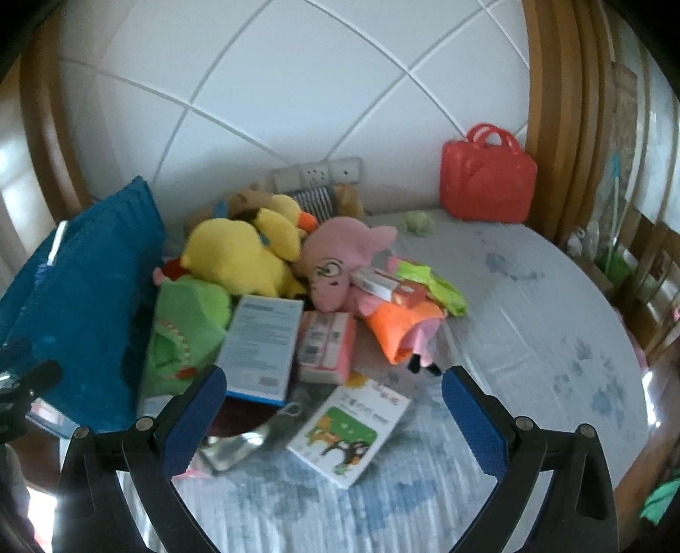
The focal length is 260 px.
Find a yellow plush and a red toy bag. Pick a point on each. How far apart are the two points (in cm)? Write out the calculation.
Yellow plush: pixel (225, 252), depth ≈ 35.0 cm
Red toy bag: pixel (487, 181), depth ≈ 57.6 cm
Gap in the image plane ≈ 61.4 cm
Depth gap = 57.6 − 35.0 = 22.6 cm
Total distance = √(gap in the image plane² + depth gap²) = √(61.4² + 22.6²) = 65.4 cm
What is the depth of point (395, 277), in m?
0.40
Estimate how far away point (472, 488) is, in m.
0.24
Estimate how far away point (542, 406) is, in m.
0.29
